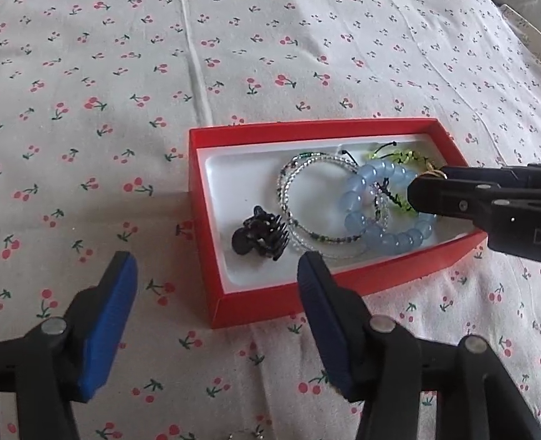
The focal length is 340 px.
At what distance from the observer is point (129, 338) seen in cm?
15.8

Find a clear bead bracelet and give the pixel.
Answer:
(299, 213)

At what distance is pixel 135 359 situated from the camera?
0.153 m

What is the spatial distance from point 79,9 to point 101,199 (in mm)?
233

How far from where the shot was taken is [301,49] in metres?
0.309

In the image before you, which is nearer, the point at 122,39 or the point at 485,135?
the point at 122,39

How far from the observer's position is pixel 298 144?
199mm

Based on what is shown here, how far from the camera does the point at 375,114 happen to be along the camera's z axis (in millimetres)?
281

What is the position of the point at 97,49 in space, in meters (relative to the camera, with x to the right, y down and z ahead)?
(-0.160, -0.159, 0.262)

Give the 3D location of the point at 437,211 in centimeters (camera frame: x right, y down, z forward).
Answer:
(8.7, -0.2, 16.3)

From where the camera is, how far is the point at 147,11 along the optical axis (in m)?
0.285

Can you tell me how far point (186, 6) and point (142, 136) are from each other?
0.182 metres

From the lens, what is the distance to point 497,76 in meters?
0.396

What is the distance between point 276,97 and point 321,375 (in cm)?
20.6

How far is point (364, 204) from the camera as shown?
184 mm

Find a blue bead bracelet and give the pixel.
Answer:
[383, 213]

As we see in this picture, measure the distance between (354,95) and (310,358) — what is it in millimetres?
216

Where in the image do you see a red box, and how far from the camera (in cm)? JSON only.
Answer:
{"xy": [396, 274], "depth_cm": 17.8}

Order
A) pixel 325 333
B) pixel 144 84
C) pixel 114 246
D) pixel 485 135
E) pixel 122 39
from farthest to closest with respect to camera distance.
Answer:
pixel 485 135 → pixel 122 39 → pixel 144 84 → pixel 114 246 → pixel 325 333

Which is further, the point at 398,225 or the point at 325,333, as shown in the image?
the point at 398,225
